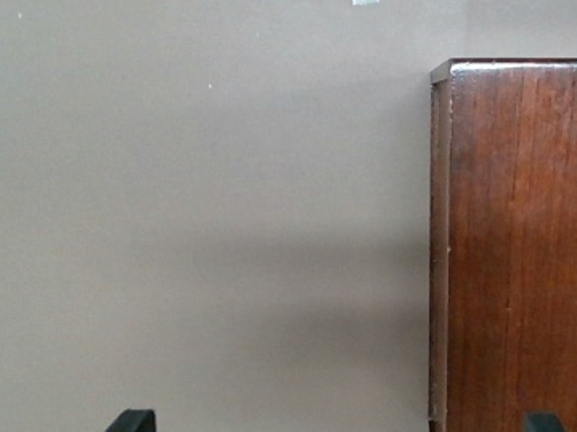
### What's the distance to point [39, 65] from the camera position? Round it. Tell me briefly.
From the lens, point [39, 65] is about 24 inches away.

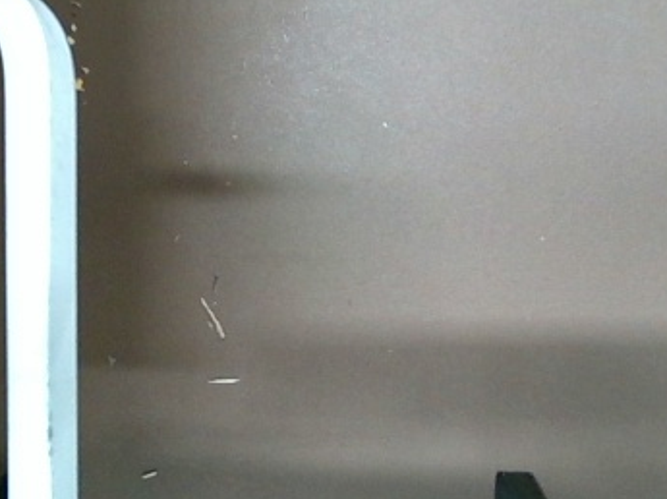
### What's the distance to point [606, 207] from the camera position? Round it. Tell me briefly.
From the lens, point [606, 207] is about 10 inches away.

